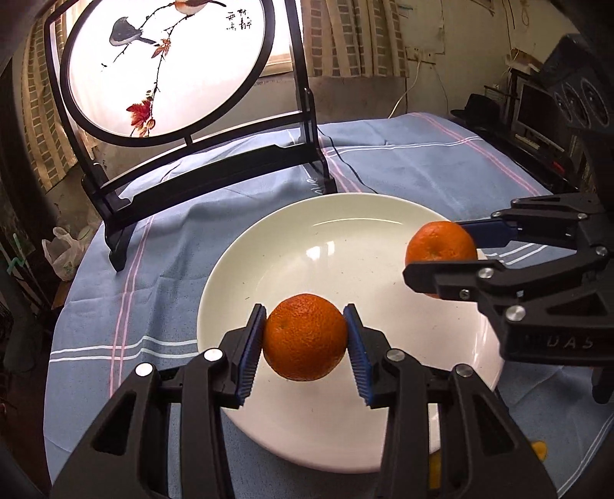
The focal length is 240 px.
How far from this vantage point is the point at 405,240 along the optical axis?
0.230 metres

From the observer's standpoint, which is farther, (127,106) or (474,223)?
(127,106)

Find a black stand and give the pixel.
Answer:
(165, 69)

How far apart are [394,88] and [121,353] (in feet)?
4.088

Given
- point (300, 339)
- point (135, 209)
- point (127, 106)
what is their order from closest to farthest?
point (300, 339), point (127, 106), point (135, 209)

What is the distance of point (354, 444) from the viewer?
11.0 cm

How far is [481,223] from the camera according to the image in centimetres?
11.2

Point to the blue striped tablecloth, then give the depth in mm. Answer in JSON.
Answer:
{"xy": [153, 261], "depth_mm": 266}

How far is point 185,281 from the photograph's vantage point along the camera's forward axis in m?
0.240

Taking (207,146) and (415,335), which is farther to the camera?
(207,146)

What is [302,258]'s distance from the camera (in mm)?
234

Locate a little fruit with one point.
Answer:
[537,449]

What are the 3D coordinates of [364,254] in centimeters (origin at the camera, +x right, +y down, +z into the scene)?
(6.0, 0.2, 22.8)

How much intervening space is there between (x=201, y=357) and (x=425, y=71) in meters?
1.320

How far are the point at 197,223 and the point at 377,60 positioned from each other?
0.858 meters

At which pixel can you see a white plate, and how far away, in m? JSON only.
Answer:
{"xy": [345, 238], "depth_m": 0.244}

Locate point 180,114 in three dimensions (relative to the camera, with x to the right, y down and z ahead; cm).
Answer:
(-16.0, -17.9, 23.8)

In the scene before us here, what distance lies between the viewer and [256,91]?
2.574 feet

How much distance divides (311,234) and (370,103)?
0.963 metres

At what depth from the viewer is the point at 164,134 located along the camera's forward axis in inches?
9.58

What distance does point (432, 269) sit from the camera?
4.03 inches
